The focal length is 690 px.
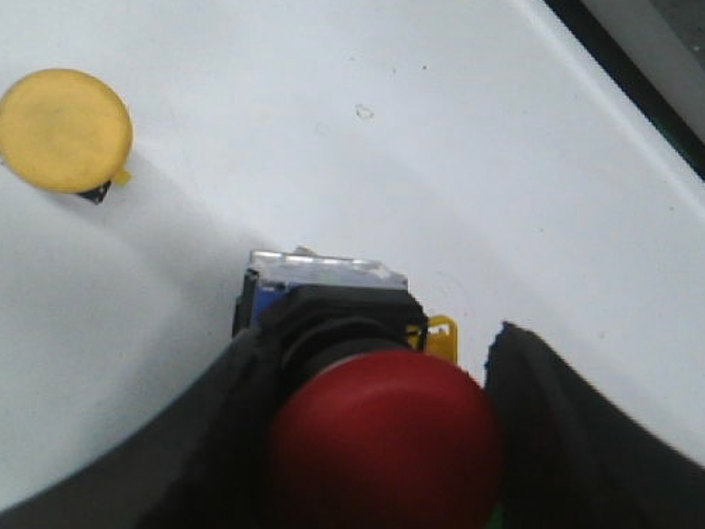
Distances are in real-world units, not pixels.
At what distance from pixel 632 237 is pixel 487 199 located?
0.10 metres

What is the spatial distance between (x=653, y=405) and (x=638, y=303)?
5.9 centimetres

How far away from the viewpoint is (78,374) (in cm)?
28.4

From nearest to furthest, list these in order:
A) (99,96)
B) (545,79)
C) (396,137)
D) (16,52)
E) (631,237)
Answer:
(99,96)
(16,52)
(396,137)
(545,79)
(631,237)

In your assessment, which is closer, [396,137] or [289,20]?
[289,20]

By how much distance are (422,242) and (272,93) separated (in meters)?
0.10

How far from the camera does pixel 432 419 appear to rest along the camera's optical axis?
10.5 cm

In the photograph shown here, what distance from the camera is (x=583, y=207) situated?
36.8 centimetres

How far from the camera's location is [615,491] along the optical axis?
77mm

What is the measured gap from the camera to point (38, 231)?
0.28m

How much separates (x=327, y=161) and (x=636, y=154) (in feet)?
0.60

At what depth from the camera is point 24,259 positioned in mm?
276

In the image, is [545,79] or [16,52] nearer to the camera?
[16,52]

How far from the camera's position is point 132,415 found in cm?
29.2

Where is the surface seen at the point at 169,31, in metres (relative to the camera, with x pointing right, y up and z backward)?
(-0.077, 0.098, -0.291)

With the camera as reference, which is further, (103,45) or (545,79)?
(545,79)

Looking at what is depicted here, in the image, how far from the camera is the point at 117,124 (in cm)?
21.6

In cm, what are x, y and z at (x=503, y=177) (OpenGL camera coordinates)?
(7.8, 4.5, -35.0)

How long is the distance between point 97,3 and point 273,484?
0.795ft

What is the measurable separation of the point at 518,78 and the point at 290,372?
0.894ft

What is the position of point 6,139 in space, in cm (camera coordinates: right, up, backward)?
(-10.1, 3.7, -20.6)

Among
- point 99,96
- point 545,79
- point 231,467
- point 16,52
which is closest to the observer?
point 231,467

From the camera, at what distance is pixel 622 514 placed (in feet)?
0.24
